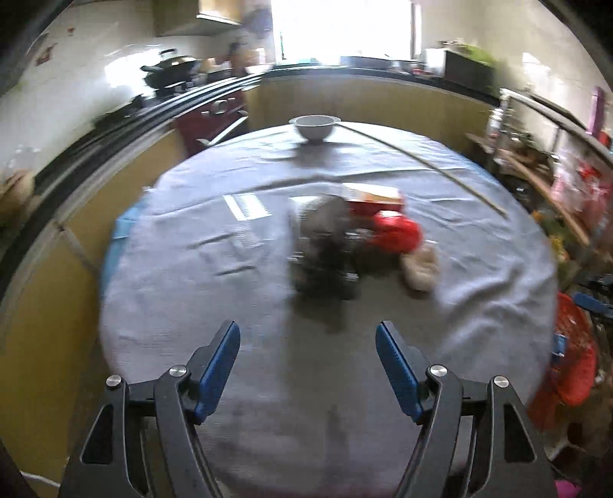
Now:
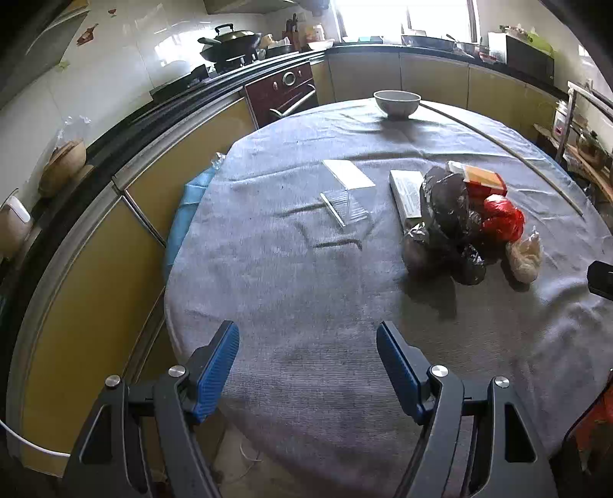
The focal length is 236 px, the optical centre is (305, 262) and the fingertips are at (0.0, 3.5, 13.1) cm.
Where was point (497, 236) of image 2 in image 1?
[385, 250]
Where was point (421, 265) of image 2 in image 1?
[303, 285]
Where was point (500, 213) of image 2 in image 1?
[389, 228]
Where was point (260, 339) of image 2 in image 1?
[174, 358]
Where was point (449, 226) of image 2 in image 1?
[324, 248]
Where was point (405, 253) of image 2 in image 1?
[290, 275]
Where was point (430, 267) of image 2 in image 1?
[310, 287]
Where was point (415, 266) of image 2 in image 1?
[299, 287]
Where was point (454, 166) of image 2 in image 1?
[349, 188]
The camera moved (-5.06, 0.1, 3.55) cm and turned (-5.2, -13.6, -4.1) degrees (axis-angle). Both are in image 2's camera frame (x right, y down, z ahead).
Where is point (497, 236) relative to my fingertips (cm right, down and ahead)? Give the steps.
Match in image 1: (385, 250)
Lens distortion: too large to triangulate
Depth ≈ 18.0 cm
Right of the camera ≈ 19.5 cm
Down from the camera ≈ -2.7 cm
From the fingertips = (right, down, depth) − fingertips = (19.5, -2.7, 18.0) − (0.0, 3.5, 13.1) = (19.5, -6.2, 4.9) cm
Between the fingers? no
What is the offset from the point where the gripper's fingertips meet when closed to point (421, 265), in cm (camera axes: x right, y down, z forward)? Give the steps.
Match in image 1: (303, 285)
Lens distortion: too large to triangulate
Depth ≈ 18.7 cm
Right of the camera ≈ 10.0 cm
Down from the camera ≈ 0.2 cm
From the fingertips = (right, down, depth) − fingertips = (10.0, 0.2, 18.7) − (0.0, 3.5, 13.1) = (10.0, -3.3, 5.6) cm
Between the fingers? no
